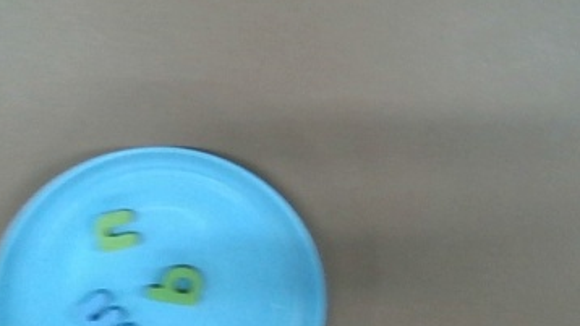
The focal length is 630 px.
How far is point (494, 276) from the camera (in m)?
0.43
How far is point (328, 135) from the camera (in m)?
0.40
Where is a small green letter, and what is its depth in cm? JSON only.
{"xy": [182, 281], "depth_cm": 39.9}
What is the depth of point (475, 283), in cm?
43.2
